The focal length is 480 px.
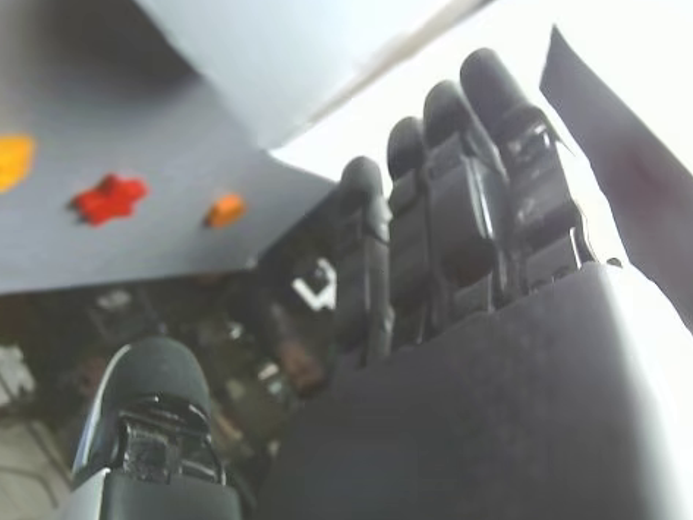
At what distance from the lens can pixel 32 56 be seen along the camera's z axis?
29.8cm

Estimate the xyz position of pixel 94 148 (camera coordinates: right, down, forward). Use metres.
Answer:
(-0.200, -0.089, 0.400)

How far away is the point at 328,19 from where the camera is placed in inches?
7.69

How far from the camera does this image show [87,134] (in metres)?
0.381

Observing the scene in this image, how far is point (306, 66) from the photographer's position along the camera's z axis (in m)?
0.199

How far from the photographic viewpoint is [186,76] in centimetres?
39.3

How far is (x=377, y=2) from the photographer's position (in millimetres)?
189

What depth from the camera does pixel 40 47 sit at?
29.6 cm

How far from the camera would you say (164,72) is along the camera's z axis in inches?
14.79

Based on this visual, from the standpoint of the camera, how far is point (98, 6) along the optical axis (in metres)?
0.297

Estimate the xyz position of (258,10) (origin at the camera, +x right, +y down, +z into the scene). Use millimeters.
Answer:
(-36, -104, 204)
